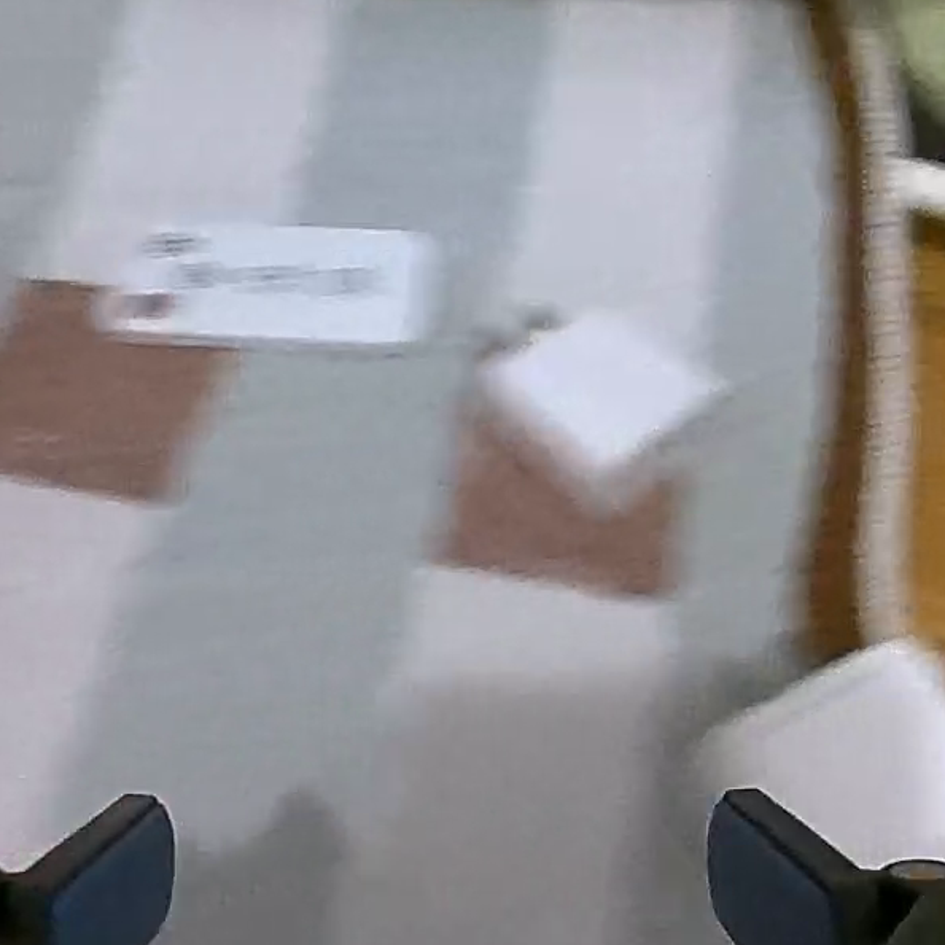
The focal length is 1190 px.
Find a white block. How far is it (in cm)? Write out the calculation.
Position in the image: (597, 396)
Edges: (528, 341), (669, 455)
Size in pixels = √((669 - 528)² + (455 - 341)²) = 181 px
Real size ≈ 4.3 cm
Distance from the camera = focal length · real size / size in pixels = 1190 · 4.3 / 181 = 28.3 cm
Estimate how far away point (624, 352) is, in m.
0.273
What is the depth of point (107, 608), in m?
0.256
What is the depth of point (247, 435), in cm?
28.4
